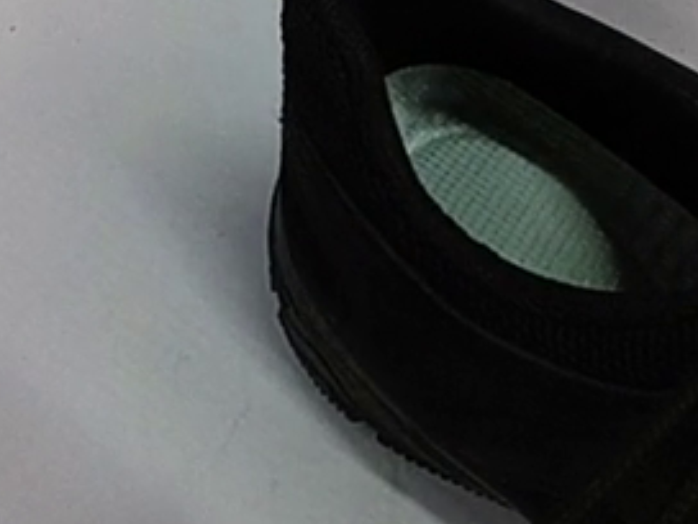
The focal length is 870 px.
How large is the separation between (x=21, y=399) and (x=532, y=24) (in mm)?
178

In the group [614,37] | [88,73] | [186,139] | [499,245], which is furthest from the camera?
[88,73]

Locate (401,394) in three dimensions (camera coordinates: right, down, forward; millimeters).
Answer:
(10, 25, 166)

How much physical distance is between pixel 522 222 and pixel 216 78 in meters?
0.139

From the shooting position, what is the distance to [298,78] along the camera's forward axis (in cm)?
14.9

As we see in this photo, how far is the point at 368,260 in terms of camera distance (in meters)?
0.152

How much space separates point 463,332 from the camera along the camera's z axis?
143 mm

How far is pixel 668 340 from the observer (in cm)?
12.3

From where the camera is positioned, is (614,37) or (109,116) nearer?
(614,37)

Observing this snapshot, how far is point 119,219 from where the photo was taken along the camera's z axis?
0.870ft

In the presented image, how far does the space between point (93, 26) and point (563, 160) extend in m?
0.199

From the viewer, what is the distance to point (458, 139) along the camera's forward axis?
0.633 feet

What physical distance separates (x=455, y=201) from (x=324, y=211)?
0.136 feet

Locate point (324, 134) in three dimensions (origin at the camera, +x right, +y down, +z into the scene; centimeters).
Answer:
(-0.4, -2.2, 14.9)

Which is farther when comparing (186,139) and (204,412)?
(186,139)

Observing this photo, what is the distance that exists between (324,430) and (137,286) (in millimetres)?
73

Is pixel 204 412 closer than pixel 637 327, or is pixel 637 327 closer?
pixel 637 327

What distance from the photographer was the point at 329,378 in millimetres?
212

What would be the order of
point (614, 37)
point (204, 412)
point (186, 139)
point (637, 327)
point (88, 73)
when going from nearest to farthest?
1. point (637, 327)
2. point (614, 37)
3. point (204, 412)
4. point (186, 139)
5. point (88, 73)

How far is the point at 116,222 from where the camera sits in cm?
26.5

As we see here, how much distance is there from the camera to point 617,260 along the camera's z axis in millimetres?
175

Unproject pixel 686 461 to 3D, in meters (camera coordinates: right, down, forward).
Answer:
(0.054, 0.032, 0.131)
